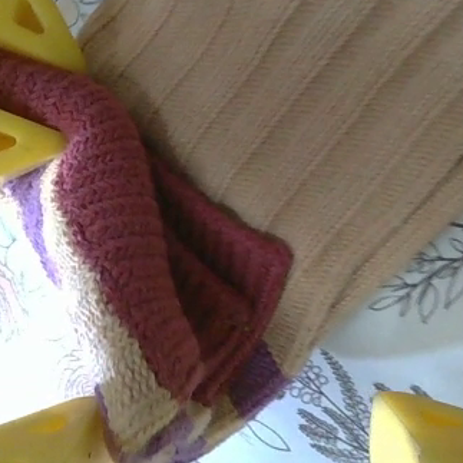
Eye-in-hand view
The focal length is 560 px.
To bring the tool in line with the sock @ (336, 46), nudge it right.
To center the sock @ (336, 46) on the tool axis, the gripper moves 0.017 metres right and 0.056 metres up.
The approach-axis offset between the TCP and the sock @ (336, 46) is 0.032 metres.
